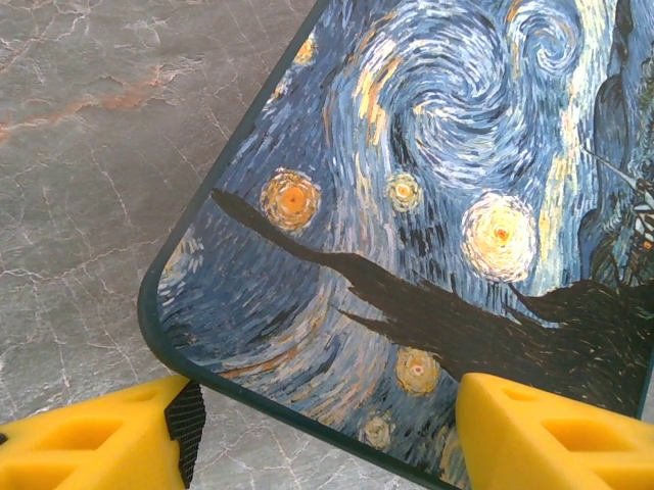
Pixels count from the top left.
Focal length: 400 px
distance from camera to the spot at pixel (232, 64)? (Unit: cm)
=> 16.1 cm.
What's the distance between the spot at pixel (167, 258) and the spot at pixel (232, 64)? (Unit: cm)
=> approx 11.4 cm
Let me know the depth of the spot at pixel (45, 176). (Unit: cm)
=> Roughly 13.7 cm from the viewpoint.
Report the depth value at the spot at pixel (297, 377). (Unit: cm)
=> I'd estimate 8.0 cm.
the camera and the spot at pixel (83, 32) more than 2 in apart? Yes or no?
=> Yes
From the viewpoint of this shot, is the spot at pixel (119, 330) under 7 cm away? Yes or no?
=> No
